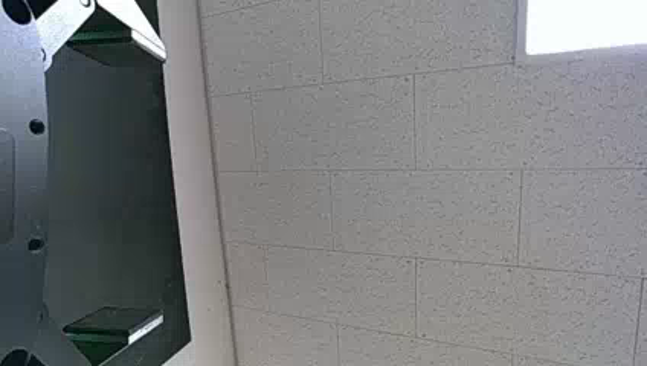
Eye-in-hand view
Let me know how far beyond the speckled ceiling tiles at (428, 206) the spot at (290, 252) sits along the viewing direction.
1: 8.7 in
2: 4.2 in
1
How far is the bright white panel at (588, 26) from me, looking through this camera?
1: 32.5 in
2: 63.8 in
1
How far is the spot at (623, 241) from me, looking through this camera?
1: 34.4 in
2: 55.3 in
1
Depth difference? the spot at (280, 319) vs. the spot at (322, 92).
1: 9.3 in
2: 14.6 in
1
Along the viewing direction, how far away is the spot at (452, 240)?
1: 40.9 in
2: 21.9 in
1
